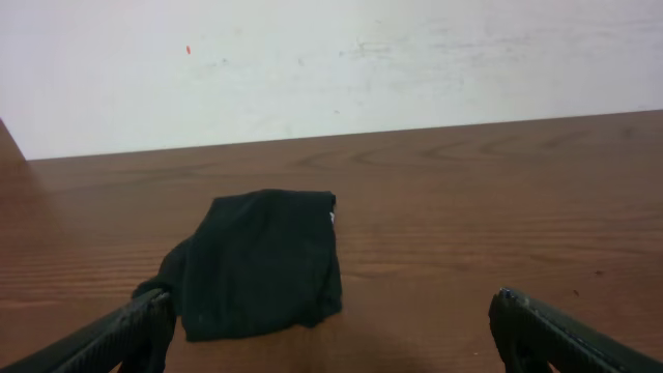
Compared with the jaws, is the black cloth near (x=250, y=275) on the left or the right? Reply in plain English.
Compared with the jaws, the black cloth near (x=250, y=275) is off to the left.
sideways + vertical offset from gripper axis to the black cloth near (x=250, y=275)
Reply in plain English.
In the end effector's frame, pointing the fingers straight at the black cloth near (x=250, y=275) calls for a shift of 73 mm left and 126 mm down.
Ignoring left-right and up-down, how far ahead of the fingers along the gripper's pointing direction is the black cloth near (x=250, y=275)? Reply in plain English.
Measured along the approach axis, the fingertips are short of the black cloth near (x=250, y=275) by 158 mm.
